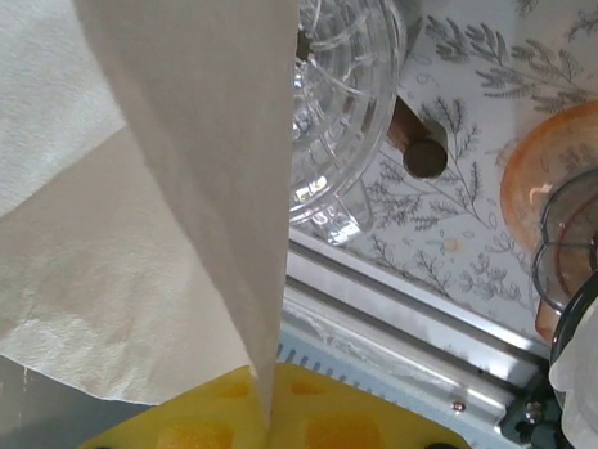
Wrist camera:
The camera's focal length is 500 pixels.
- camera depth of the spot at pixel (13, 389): 53.0 centimetres
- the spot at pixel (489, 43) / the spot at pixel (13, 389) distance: 56.0 centimetres
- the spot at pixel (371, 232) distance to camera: 35.1 centimetres
